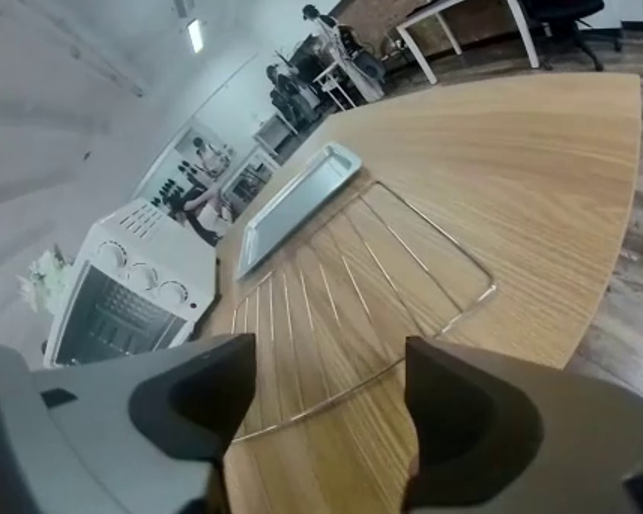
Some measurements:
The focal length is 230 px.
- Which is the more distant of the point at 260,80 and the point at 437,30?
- The point at 260,80.
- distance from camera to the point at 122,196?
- About 442.2 cm.
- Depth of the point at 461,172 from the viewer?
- About 19.4 cm.
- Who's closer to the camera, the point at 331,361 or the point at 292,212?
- The point at 331,361.
